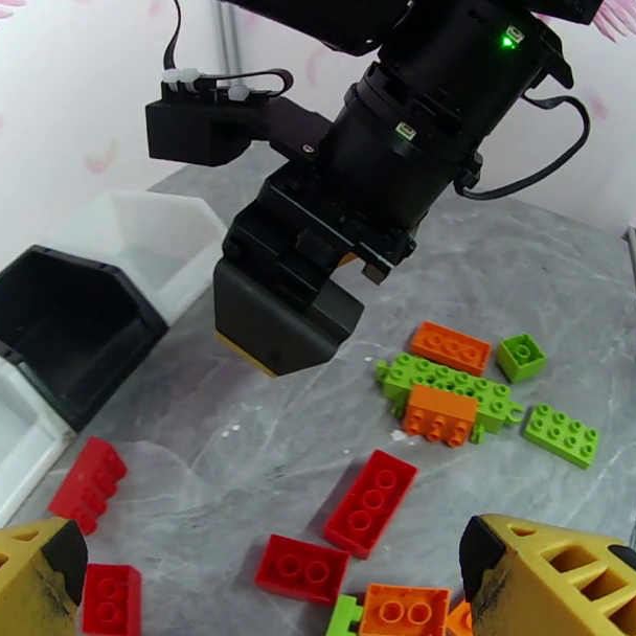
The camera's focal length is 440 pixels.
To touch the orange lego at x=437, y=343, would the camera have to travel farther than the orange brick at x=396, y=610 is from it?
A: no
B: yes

B

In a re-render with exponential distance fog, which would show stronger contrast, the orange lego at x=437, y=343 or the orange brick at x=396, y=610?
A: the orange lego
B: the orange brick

B

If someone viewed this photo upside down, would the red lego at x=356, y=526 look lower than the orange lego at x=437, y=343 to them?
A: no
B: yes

A

